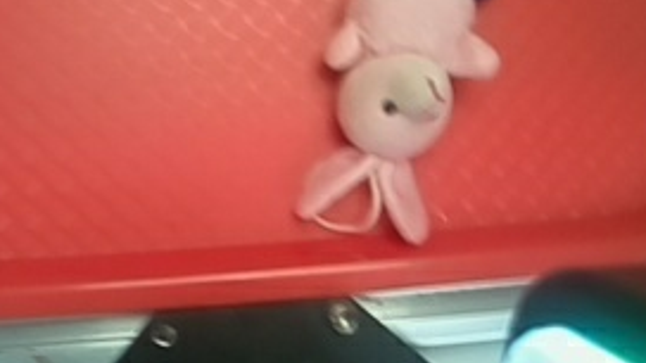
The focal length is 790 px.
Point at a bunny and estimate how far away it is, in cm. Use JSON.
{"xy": [402, 41], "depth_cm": 25.6}
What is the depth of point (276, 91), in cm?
28.2
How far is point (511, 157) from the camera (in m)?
0.283
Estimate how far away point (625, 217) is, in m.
0.280
